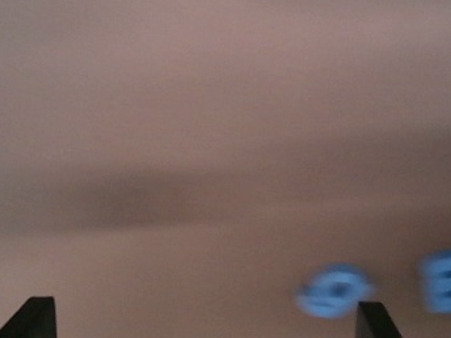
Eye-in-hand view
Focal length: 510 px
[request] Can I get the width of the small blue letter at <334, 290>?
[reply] About 3.8 centimeters.
